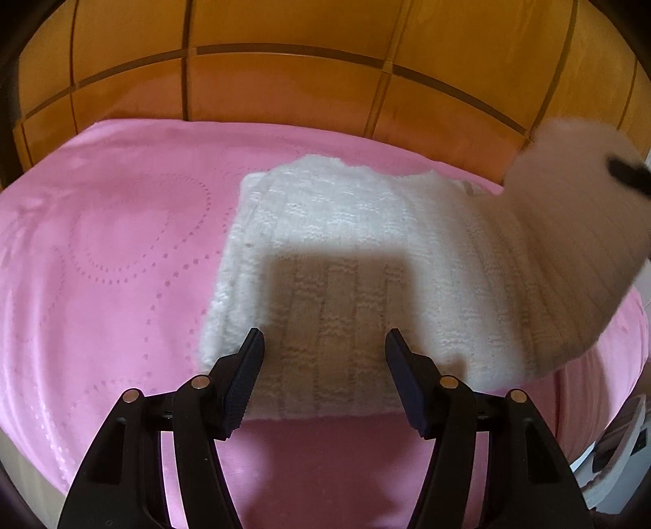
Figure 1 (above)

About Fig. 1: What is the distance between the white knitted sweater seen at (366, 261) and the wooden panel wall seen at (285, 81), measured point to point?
0.413 metres

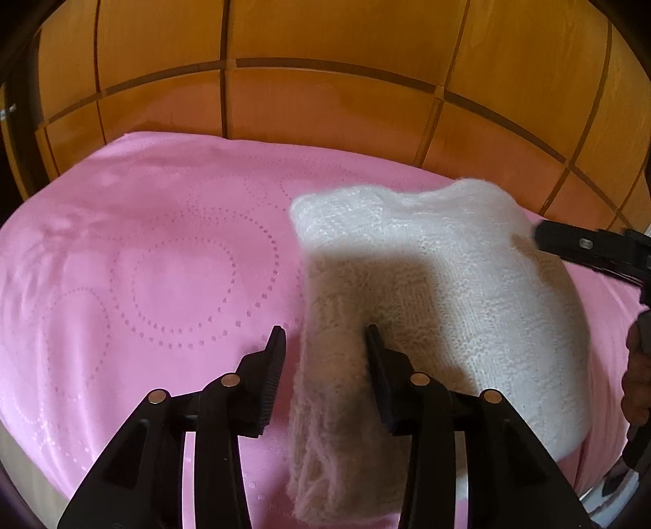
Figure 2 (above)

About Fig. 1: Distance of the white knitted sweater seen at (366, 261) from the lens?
0.153 metres

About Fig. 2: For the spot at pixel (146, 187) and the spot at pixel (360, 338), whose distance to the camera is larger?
the spot at pixel (146, 187)

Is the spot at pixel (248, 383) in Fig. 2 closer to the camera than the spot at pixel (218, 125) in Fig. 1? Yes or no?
yes

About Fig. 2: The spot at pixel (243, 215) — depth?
0.273 metres

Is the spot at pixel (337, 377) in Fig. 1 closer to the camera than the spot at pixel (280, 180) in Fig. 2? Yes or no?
yes

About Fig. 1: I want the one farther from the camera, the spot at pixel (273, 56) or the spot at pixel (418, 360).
the spot at pixel (273, 56)

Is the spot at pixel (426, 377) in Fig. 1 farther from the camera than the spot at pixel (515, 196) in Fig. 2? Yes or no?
no

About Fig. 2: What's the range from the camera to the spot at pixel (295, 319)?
0.201 metres

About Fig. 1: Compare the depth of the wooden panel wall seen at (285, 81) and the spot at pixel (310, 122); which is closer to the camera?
the wooden panel wall seen at (285, 81)

